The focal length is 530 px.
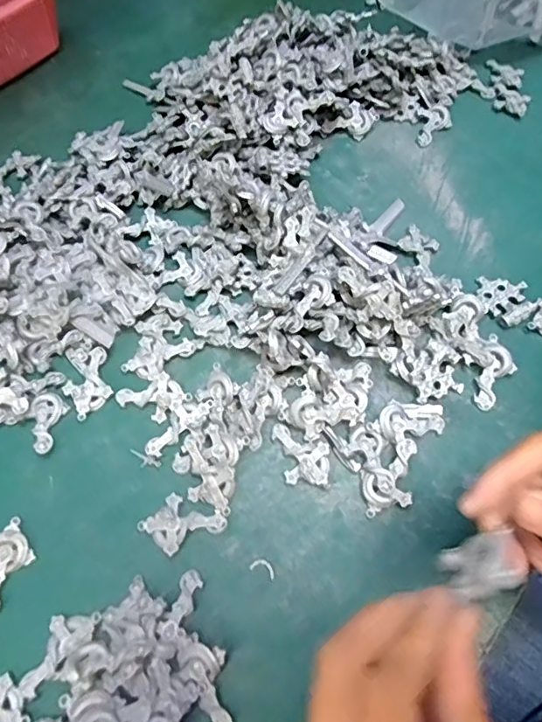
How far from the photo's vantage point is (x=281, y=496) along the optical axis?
348 mm

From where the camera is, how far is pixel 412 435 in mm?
353

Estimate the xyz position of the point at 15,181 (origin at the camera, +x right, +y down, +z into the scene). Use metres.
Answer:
(-0.234, -0.165, 0.471)

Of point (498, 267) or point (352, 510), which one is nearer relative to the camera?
point (352, 510)

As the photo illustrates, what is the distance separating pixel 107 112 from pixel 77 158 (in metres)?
0.10

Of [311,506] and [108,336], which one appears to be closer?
[311,506]

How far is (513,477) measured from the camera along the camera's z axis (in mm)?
221

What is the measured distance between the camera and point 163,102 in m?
0.51

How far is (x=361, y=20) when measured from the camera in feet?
1.64

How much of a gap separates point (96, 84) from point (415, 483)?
49.9 centimetres

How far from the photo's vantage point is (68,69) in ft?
1.80

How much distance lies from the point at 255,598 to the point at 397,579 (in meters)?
0.08

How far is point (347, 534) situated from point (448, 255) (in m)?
0.23

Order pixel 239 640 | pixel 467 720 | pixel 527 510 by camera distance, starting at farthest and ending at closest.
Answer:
pixel 239 640
pixel 527 510
pixel 467 720

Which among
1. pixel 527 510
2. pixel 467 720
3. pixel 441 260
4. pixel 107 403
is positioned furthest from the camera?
pixel 441 260

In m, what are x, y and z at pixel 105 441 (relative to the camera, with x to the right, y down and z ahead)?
(-0.112, 0.053, 0.368)

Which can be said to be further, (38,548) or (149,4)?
(149,4)

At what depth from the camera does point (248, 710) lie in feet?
1.00

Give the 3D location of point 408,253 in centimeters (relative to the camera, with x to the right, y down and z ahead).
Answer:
(10.8, -8.6, 41.4)

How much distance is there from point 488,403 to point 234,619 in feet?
0.68

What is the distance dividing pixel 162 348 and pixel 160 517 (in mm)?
114

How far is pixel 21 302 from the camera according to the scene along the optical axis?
380 millimetres

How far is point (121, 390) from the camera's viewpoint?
377mm
